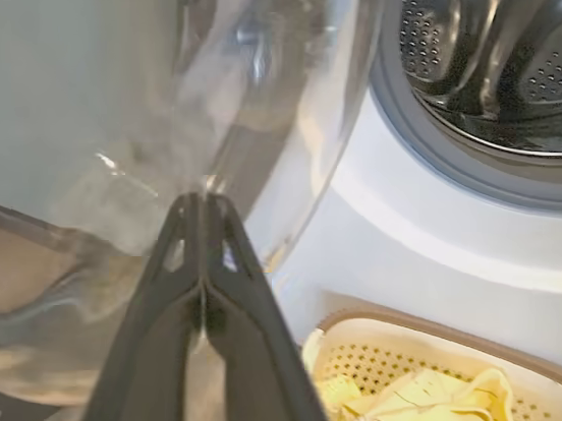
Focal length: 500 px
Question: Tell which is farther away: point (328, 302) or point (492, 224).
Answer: Point (328, 302)

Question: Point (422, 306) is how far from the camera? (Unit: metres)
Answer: ~0.563m

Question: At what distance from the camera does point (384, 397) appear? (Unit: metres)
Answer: ~0.518m

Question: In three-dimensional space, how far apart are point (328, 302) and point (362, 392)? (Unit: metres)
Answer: ~0.098m

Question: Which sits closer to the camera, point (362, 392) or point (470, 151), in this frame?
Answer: Point (470, 151)

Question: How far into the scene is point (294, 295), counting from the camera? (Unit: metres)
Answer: ~0.604m

